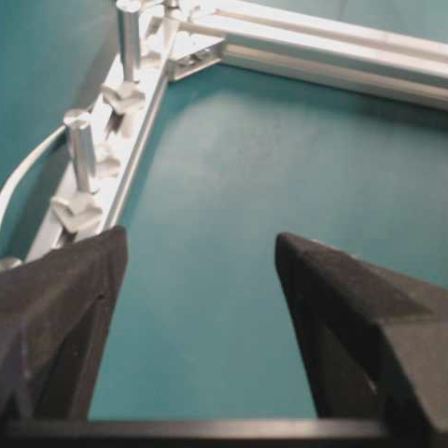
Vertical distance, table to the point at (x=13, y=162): 0.0cm
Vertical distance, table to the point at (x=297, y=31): 3.2cm
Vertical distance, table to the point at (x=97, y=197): 3.1cm
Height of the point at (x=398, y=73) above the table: 2.4cm
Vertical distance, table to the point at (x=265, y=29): 3.2cm
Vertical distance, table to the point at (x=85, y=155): 5.9cm
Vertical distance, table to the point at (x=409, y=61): 3.2cm
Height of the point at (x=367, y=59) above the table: 3.2cm
